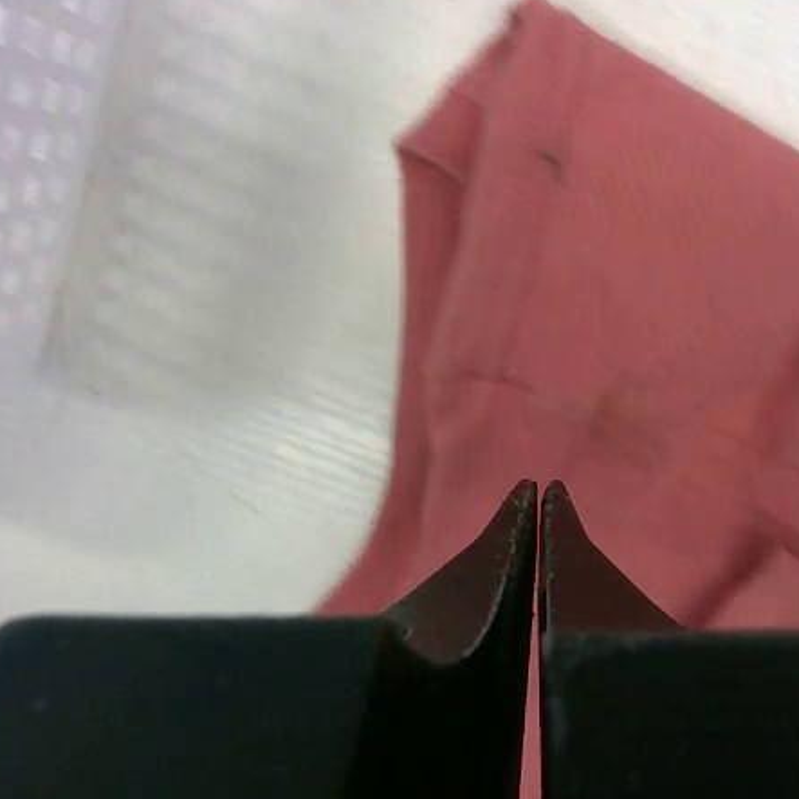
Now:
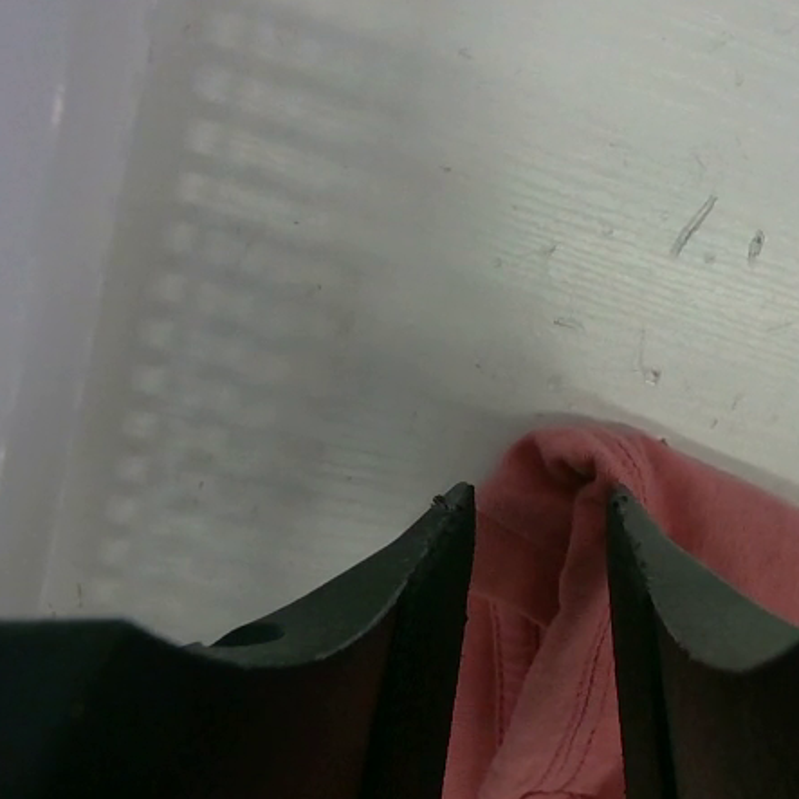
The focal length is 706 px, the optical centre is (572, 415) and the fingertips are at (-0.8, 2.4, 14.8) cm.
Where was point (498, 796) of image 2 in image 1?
[442, 371]
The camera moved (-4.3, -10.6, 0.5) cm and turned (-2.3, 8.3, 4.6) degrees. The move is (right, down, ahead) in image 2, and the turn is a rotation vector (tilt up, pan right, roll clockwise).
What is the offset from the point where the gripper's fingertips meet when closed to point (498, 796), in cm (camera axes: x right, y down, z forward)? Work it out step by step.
Same point in image 1: (442, 371)
Lens distortion: small
With the camera's turn undone = (442, 371) rotated by (2.3, -8.3, -4.6) degrees = (328, 355)
Shift in y = 355 − 796 = -441 px
Pixels from centre = 355 − 415 = -60 px
Depth = (focal length × move down − pixels from centre × move ahead) / shift = (706 × (-10.6) − (-60) × 0.5) / (-441) = (-7483.6 − (-30)) / (-441) = -7453.6 / (-441) = 16.9 cm
Right of the camera = (x − centre x) × depth / focal length = (498 − 572) × 16.9 / 706 = -1.8 cm
Down from the camera = (y − centre y) × depth / focal length = (796 − 415) × 16.9 / 706 = 9.1 cm
Offset = (right, down, depth) − fingertips = (-1.8, 9.1, 16.9) − (-0.8, 2.4, 14.8) = (-1.0, 6.7, 2.1) cm
Between the fingers? no
